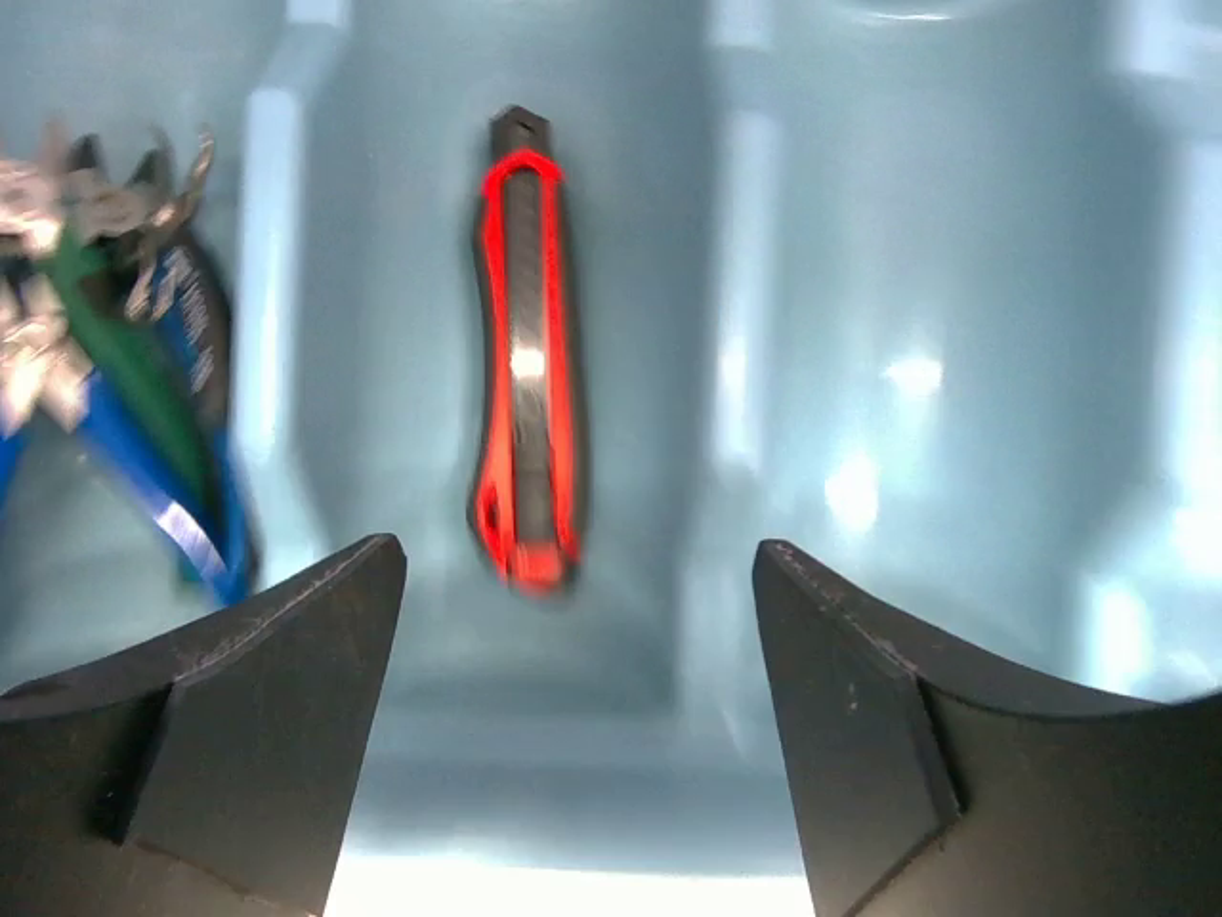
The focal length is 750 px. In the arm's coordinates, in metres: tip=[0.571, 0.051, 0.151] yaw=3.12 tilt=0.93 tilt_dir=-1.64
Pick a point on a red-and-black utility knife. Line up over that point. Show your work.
Red-and-black utility knife: at (527, 501)
Spot straight below the gripper: (571, 536)
Offset right in the image: about -0.013 m
Offset up in the image: about 0.012 m
Image right, in the arm's axes = (cos(yaw), sin(yaw)) = (cos(3.12), sin(3.12)) = (-1.000, 0.022)
Image up, in the arm's axes = (-sin(yaw), cos(yaw)) = (-0.022, -1.000)
Move = offset right * image right + offset up * image up = -0.013 * (-1.000, 0.022) + 0.012 * (-0.022, -1.000) = (0.013, -0.012) m
Target = tip + move = (0.571, 0.051) + (0.013, -0.012) = (0.584, 0.039) m
Distance to move = sqrt(0.013^2 + (-0.012)^2) = 0.018 m
Lined up before the move (within 0.02 m)? 0.018 < 0.02, so yes
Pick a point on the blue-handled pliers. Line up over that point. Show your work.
Blue-handled pliers: at (48, 373)
Spot straight below the gripper: (571, 536)
Offset right in the image: about -0.154 m
Offset up in the image: about 0.049 m
Image right, in the arm's axes = (cos(yaw), sin(yaw)) = (cos(3.12), sin(3.12)) = (-1.000, 0.022)
Image up, in the arm's axes = (-sin(yaw), cos(yaw)) = (-0.022, -1.000)
Move = offset right * image right + offset up * image up = -0.154 * (-1.000, 0.022) + 0.049 * (-0.022, -1.000) = (0.153, -0.052) m
Target = tip + move = (0.571, 0.051) + (0.153, -0.052) = (0.724, -0.001) m
Distance to move = sqrt(0.153^2 + (-0.052)^2) = 0.162 m
Lined up before the move (within 0.02 m)? 0.162 >= 0.02, so no
